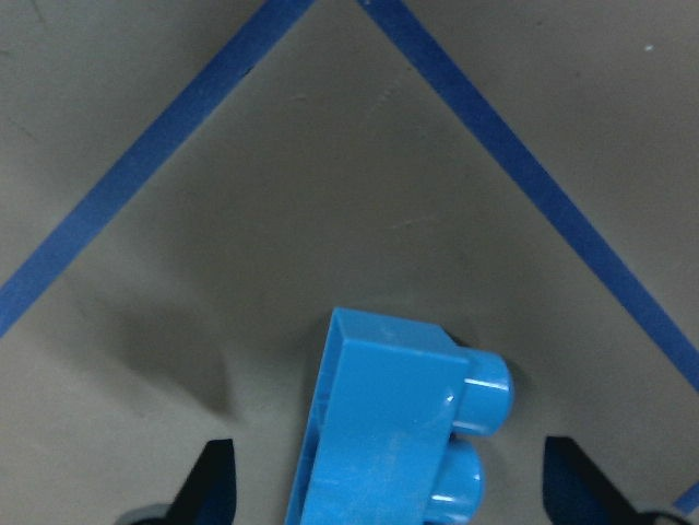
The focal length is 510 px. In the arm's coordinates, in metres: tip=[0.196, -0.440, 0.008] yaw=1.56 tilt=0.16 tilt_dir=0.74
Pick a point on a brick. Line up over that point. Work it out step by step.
Brick: pixel (393, 439)
Going straight down, the gripper lands at: (391, 445)
Error right in the picture ≈ -0.002 m
Error up in the picture ≈ 0.012 m
Picture right, in the arm's axes = (cos(yaw), sin(yaw)) = (cos(1.56), sin(1.56)) = (0.011, 1.000)
Picture up, in the arm's axes = (-sin(yaw), cos(yaw)) = (-1.000, 0.011)
Move = error right × picture right + error up × picture up = -0.002 × (0.011, 1.000) + 0.012 × (-1.000, 0.011) = (-0.012, -0.002) m
Target = tip + move = (0.196, -0.440) + (-0.012, -0.002) = (0.184, -0.442) m
Distance to move = √((-0.012)² + (-0.002)²) = 0.012 m
Already lined up (within 0.02 m)? 0.012 < 0.02, so yes
